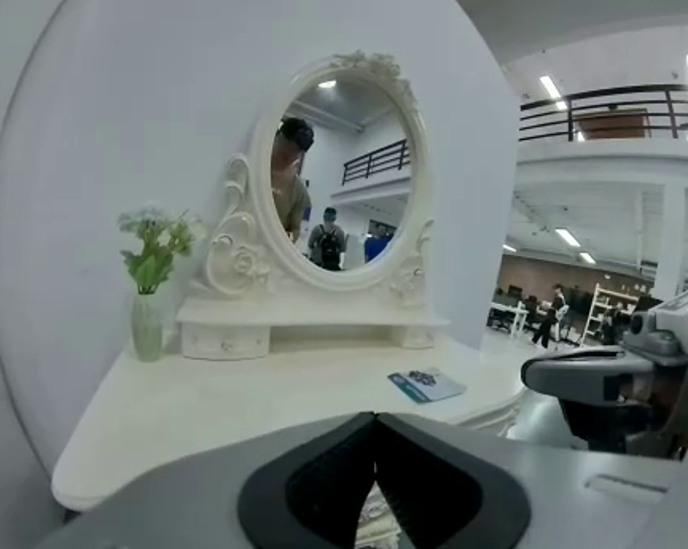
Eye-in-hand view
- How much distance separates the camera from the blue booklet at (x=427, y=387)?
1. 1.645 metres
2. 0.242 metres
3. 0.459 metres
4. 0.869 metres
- 3. 0.459 metres
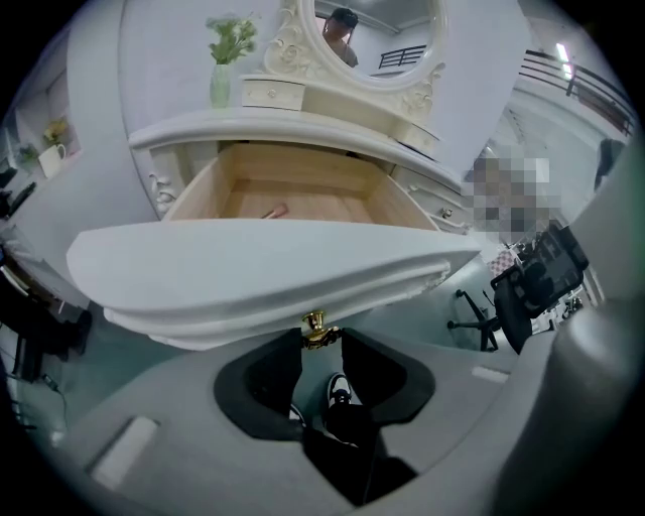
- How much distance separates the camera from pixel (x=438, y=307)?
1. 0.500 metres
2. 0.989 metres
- 2. 0.989 metres
